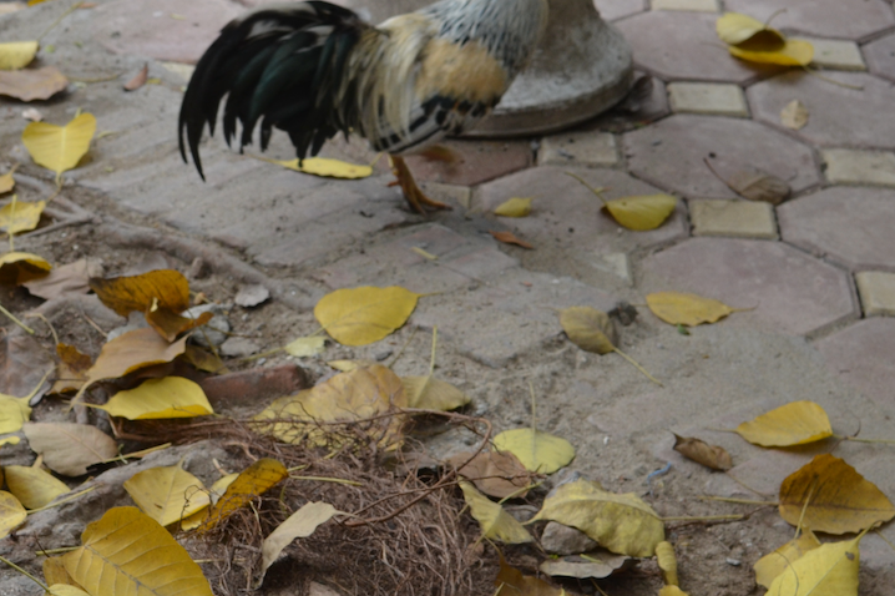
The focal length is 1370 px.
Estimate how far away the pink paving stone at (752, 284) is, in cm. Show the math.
Edge pixels: (645, 259), (856, 312)
Actual size ≈ 40.5 cm
Apparent size = sqrt((856 - 645)^2 + (312 - 259)^2) = 218 px
Distance = focal length * actual size / apparent size = 1370 * 40.5 / 218 = 254.5 cm
